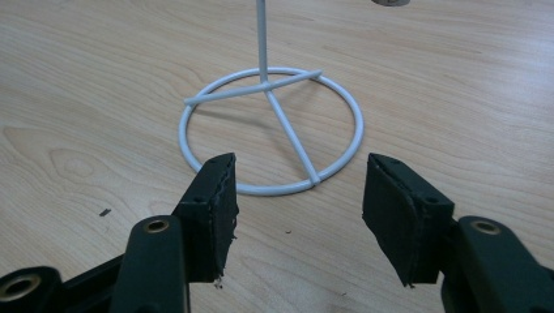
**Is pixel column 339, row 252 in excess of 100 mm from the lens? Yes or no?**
yes

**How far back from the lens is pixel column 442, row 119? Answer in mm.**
I'd say 211 mm.

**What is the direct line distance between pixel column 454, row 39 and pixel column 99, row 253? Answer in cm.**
Looks like 35.5 cm.

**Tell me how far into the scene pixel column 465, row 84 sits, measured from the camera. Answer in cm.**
About 23.9 cm.

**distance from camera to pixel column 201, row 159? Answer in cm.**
It's 19.3 cm away.

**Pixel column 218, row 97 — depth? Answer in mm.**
It's 211 mm away.

